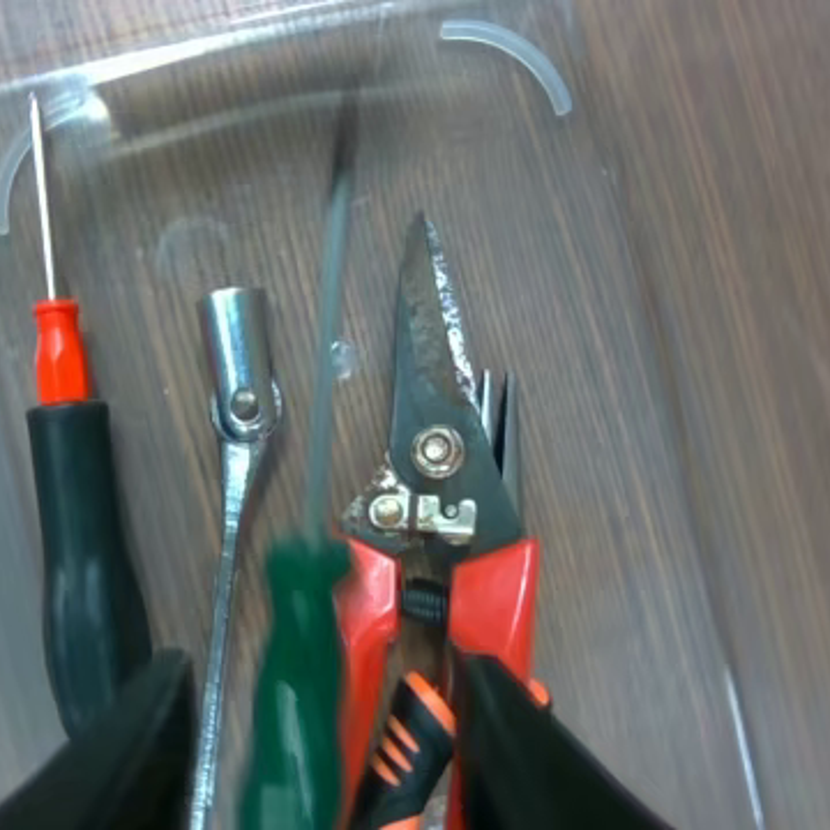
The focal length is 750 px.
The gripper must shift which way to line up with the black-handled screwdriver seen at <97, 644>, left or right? Left
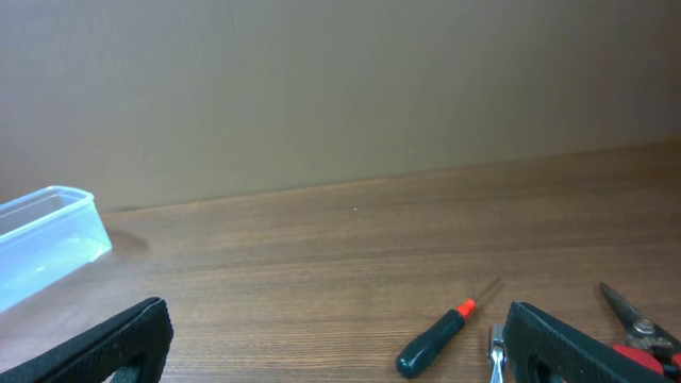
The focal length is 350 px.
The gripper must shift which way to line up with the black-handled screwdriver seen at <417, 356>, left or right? Right
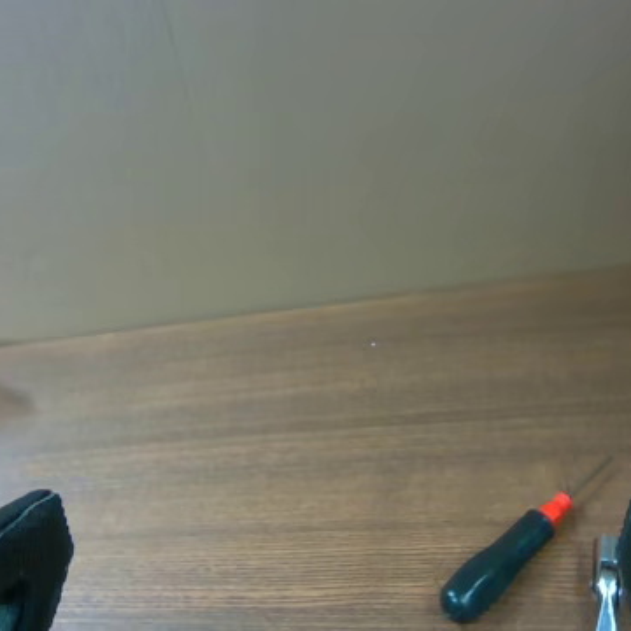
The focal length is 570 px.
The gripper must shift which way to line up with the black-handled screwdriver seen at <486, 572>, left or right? Right
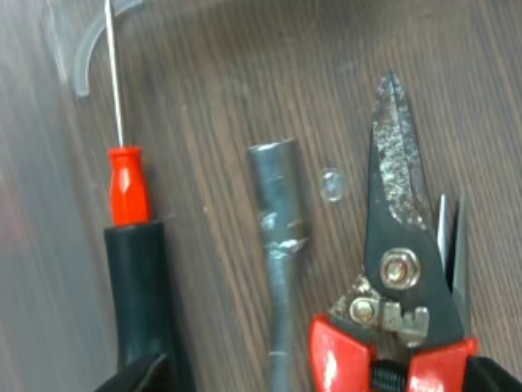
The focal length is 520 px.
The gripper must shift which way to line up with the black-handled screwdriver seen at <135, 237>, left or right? Left
